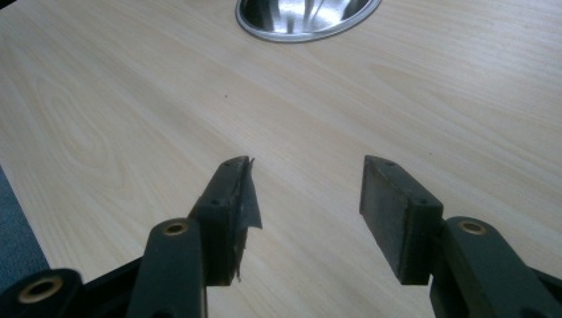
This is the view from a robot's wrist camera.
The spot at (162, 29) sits twelve inches from the camera.
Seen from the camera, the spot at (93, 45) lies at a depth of thirteen inches.
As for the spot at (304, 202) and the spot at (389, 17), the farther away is the spot at (389, 17).
